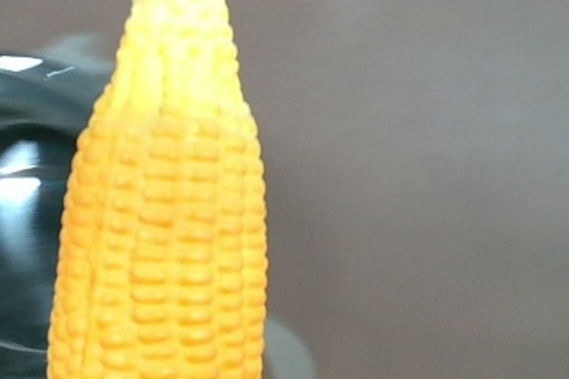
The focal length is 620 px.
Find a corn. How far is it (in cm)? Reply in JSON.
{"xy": [156, 324], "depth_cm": 12.0}
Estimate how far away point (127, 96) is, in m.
0.124
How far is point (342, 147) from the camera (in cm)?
38.7
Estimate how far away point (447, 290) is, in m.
0.395
